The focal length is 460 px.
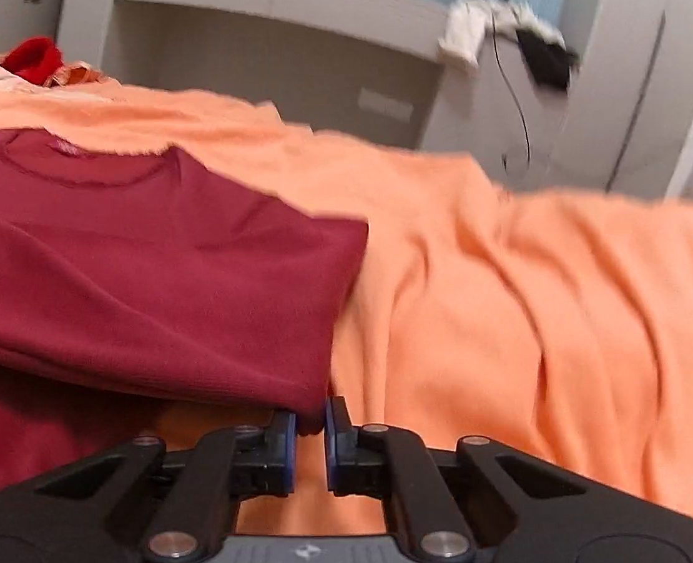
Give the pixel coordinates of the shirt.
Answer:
(86, 271)

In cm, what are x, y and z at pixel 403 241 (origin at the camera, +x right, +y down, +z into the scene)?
(3.9, -2.7, 31.4)

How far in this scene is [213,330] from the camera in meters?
0.153

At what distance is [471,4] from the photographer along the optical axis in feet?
4.751

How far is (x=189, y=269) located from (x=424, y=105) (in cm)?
206.0

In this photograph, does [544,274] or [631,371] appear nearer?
[631,371]

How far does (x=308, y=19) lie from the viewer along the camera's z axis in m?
1.471

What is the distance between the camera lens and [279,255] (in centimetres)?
22.0

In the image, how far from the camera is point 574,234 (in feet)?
1.269

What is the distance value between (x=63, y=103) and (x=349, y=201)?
367 mm

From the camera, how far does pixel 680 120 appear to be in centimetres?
140.4

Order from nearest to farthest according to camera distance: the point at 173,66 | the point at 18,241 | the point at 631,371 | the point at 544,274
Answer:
the point at 18,241
the point at 631,371
the point at 544,274
the point at 173,66

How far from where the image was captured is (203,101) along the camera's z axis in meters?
1.036

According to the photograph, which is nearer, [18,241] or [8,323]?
[8,323]

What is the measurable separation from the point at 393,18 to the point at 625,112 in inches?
36.50

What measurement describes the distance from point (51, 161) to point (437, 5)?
1.508m

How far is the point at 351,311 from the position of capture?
23.4 centimetres

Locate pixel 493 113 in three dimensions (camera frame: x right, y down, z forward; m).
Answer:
(0.527, -0.596, 1.519)
